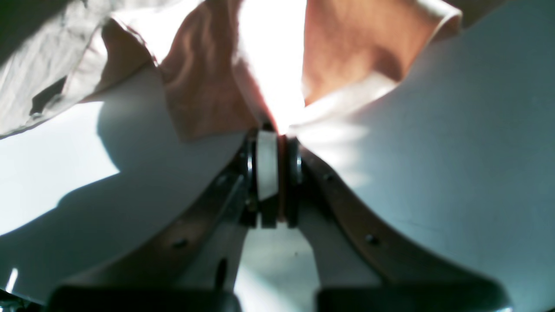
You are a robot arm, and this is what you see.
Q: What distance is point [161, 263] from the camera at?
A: 5.2cm
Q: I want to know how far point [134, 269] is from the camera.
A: 5.0cm
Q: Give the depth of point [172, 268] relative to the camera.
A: 5.0cm
